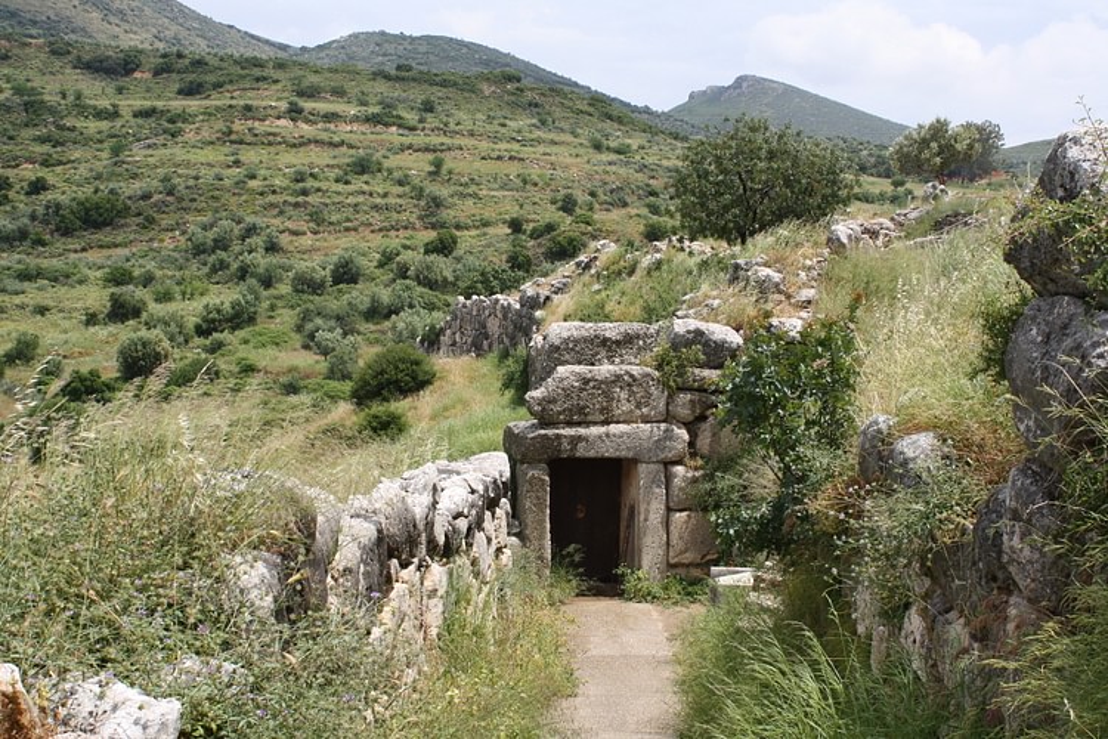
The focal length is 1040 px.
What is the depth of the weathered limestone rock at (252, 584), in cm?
371.7
